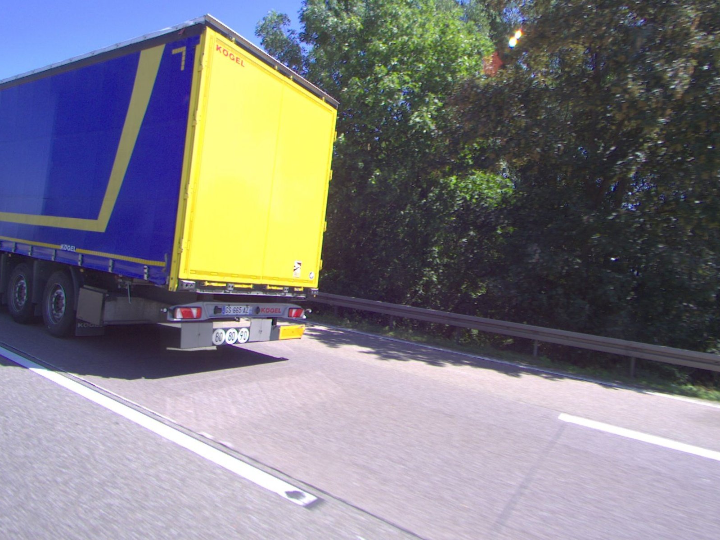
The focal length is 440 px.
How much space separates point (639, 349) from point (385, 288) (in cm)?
724

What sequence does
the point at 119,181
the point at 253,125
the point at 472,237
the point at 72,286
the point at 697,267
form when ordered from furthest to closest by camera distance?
the point at 472,237 > the point at 697,267 > the point at 72,286 > the point at 119,181 > the point at 253,125

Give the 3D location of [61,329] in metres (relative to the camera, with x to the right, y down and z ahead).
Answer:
(-4.53, 0.87, 6.79)

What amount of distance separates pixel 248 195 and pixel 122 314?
2390 mm

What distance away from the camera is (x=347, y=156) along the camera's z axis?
6.05m

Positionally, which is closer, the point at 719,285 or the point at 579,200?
the point at 719,285

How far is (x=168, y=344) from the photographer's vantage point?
7.01 meters

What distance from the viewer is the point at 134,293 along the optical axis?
598 centimetres

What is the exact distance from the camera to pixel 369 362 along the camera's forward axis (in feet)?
25.1

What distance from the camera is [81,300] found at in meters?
6.28

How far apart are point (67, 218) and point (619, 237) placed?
10905 mm

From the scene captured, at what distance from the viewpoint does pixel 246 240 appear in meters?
4.58

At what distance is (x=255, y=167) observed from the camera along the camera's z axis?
15.0ft

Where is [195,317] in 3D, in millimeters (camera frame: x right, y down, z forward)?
(-2260, 633, 6117)

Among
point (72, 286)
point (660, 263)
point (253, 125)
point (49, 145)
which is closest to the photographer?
point (253, 125)

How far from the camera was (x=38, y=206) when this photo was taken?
7152mm

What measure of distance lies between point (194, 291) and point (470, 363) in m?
5.60

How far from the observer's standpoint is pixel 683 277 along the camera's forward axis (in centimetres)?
996

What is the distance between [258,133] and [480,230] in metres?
8.70

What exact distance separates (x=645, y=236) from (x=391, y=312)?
21.2 feet

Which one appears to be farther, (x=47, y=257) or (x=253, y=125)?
(x=47, y=257)

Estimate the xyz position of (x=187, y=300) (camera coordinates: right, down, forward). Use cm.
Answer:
(-226, 39, 587)
